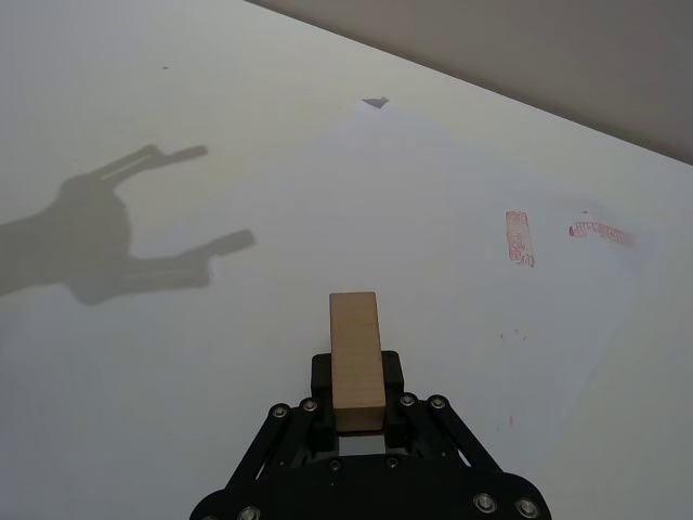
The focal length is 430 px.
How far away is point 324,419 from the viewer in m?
0.147

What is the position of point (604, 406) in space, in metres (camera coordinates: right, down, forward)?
(0.102, 0.058, 0.166)

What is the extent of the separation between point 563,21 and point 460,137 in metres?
0.115

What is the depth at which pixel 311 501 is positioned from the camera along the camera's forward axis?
0.334 ft

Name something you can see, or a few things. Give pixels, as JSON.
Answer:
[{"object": "stamp", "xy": [355, 362]}, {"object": "paper", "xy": [433, 217]}]

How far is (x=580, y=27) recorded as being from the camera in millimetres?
276

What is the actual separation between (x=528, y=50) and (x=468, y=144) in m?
0.112

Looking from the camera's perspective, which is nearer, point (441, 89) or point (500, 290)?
point (500, 290)

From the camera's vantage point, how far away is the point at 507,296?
0.195 meters

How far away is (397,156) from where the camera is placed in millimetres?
247

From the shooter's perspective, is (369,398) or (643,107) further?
(643,107)

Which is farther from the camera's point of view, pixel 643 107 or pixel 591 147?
pixel 643 107

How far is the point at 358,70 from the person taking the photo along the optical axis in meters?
0.288

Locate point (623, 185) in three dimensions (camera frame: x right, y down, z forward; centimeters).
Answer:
(15.6, -4.2, 23.7)

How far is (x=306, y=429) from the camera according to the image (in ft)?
0.458

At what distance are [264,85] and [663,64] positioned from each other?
0.252 metres

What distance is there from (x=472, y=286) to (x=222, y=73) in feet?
0.729

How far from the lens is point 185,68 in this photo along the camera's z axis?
29.5 centimetres
